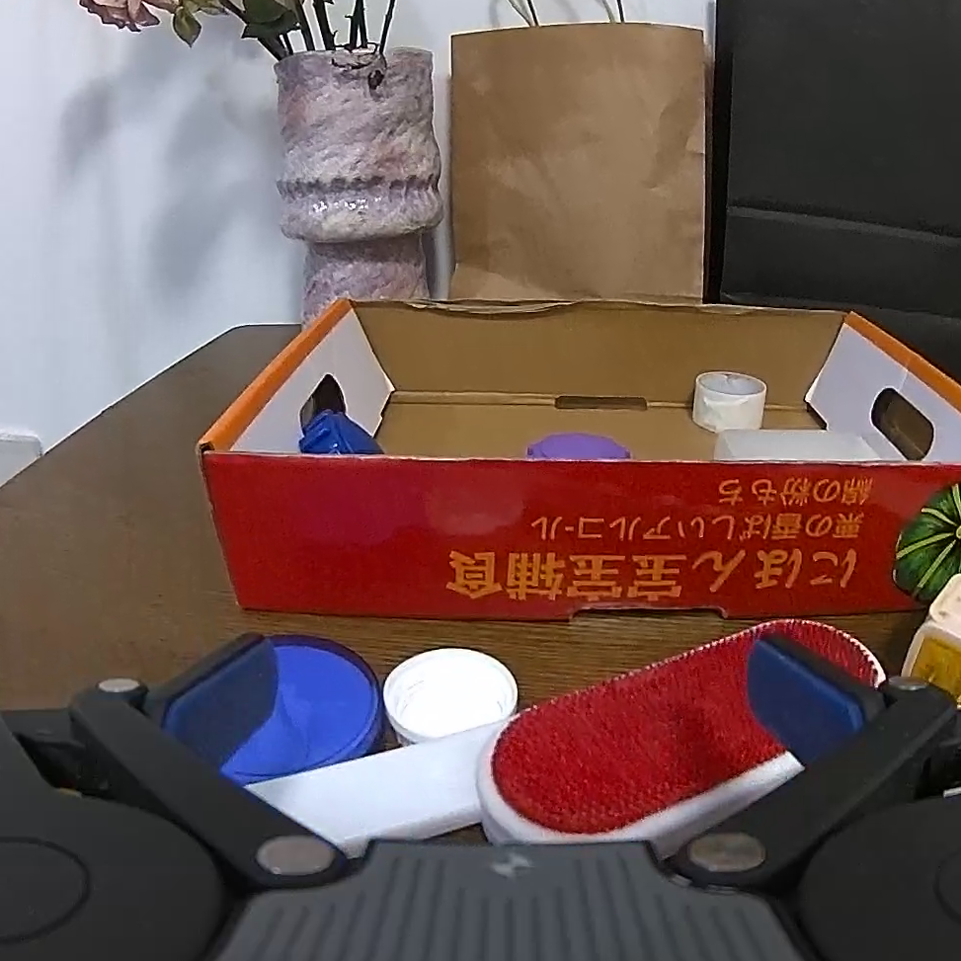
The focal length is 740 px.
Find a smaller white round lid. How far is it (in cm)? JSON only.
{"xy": [439, 693], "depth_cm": 21.7}
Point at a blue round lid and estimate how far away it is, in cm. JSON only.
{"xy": [323, 720], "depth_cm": 20.5}
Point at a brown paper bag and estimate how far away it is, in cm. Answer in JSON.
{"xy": [576, 189], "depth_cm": 54.0}
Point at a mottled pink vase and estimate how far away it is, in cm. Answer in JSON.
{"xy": [361, 162], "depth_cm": 50.1}
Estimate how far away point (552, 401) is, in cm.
47.4
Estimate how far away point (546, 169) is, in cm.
54.3
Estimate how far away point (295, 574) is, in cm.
26.6
